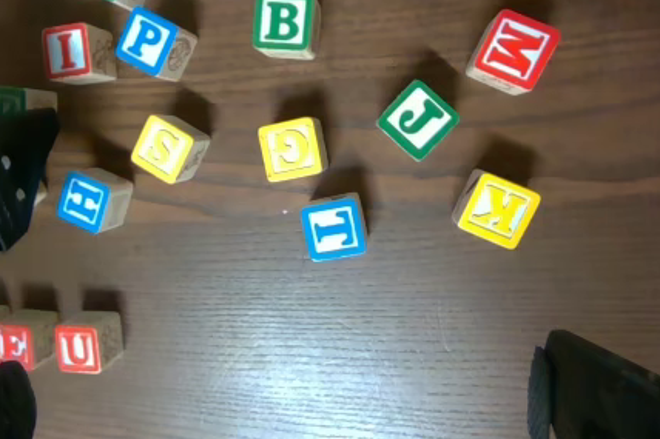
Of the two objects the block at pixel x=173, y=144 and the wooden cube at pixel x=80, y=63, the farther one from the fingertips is the wooden cube.
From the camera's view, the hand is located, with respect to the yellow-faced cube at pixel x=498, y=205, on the left.
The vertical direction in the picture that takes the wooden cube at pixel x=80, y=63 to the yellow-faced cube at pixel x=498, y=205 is down.
